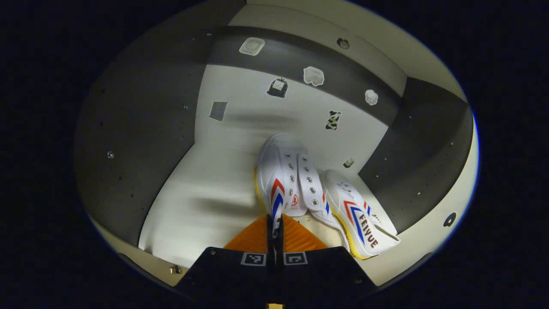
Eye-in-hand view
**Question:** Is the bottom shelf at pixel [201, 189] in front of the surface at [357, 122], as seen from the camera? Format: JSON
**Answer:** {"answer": true}

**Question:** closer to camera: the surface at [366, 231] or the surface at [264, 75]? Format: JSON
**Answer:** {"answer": "surface at [366, 231]"}

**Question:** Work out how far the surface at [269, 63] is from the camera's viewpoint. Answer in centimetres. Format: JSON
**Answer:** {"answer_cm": 18.7}

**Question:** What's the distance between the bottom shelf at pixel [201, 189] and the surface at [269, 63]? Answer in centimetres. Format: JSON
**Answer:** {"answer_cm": 26.0}

